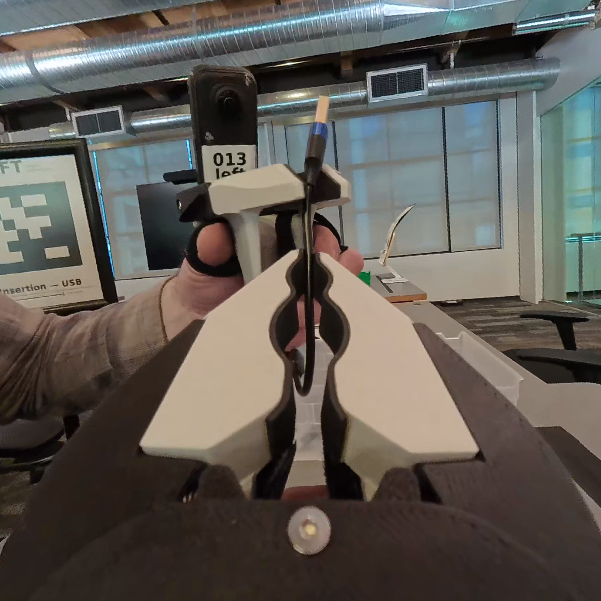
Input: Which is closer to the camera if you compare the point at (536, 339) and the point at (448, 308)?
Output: point at (536, 339)
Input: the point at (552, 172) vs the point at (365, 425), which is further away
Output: point at (552, 172)
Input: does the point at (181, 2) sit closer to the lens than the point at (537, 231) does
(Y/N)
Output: Y
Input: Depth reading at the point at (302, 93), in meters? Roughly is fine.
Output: 4.2
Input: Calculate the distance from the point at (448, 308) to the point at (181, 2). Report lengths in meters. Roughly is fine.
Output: 4.3
